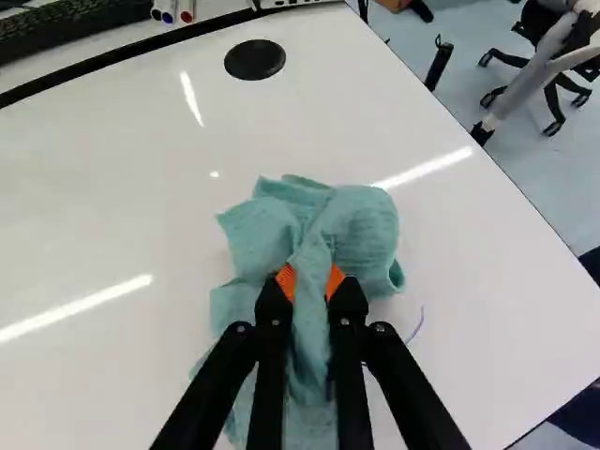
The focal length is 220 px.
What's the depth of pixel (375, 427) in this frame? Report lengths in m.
Pixel (375, 427) appears at a camera distance of 0.168 meters.
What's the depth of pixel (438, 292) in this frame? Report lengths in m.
Pixel (438, 292) appears at a camera distance of 0.205 meters.
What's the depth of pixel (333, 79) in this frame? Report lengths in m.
Pixel (333, 79) appears at a camera distance of 0.309 meters.
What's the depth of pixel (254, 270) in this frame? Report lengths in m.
Pixel (254, 270) appears at a camera distance of 0.157 meters.
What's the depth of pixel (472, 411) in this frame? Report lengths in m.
Pixel (472, 411) appears at a camera distance of 0.172 meters.
